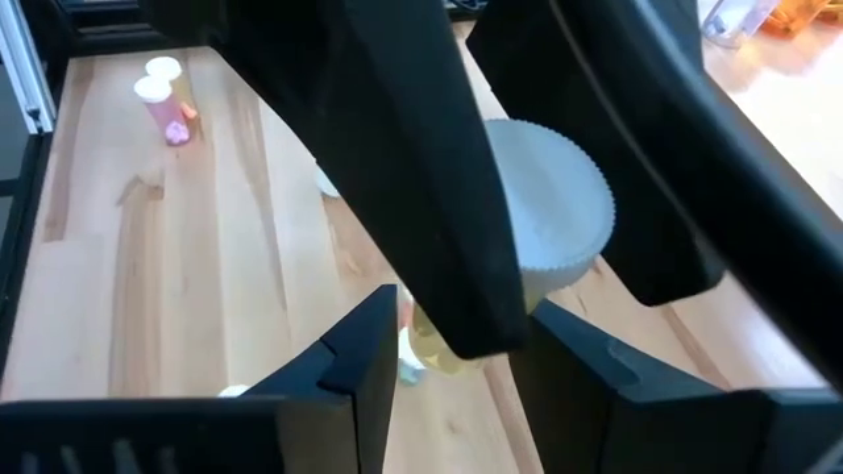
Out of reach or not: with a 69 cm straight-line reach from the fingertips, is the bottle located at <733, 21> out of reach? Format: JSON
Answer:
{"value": false}
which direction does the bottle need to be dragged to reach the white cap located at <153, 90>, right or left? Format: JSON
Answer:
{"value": "left"}
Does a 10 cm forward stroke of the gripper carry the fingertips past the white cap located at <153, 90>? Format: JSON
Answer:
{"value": false}
